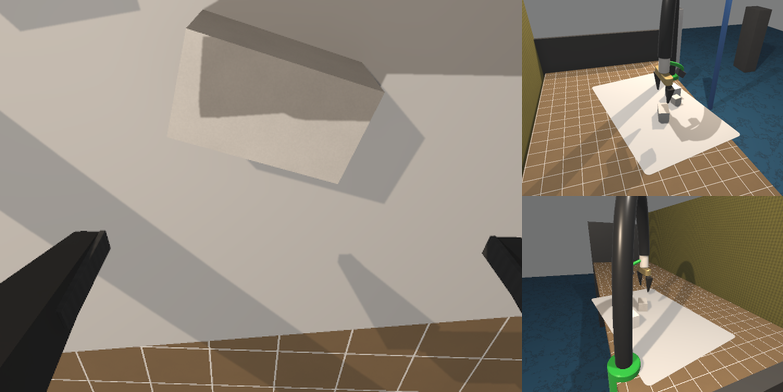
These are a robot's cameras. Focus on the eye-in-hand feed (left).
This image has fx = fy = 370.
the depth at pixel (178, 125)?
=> Estimated at 14.5 centimeters.
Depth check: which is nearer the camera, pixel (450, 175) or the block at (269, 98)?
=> Looks like the block at (269, 98).
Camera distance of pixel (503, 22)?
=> That's 15.9 centimeters.
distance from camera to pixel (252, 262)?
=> About 24.2 centimeters.
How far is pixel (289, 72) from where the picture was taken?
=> About 13.2 centimeters.
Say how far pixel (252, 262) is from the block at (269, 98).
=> Estimated: 13.1 centimeters.
